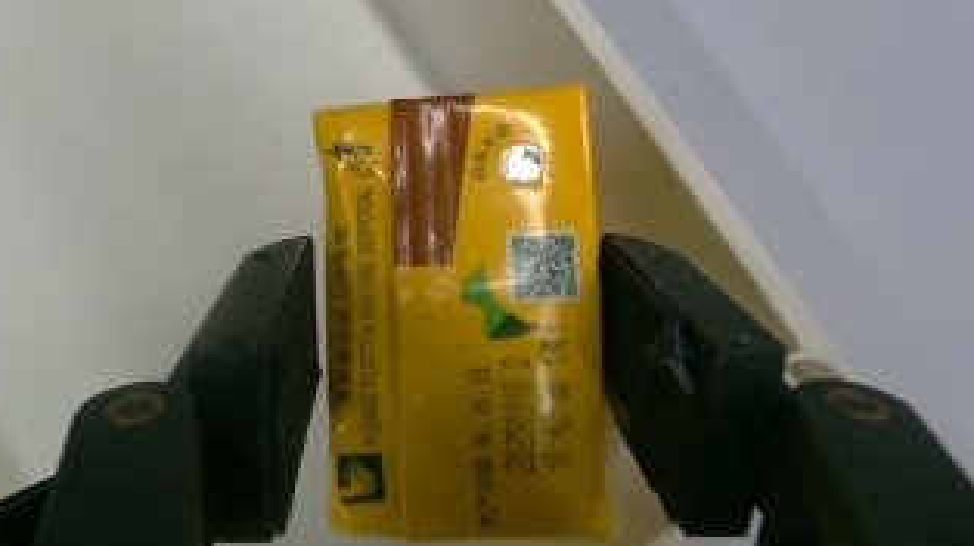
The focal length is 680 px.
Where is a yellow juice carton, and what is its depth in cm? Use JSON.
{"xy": [463, 364], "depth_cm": 9.4}
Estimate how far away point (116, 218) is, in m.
0.211
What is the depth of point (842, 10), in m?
0.198
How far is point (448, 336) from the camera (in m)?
0.094
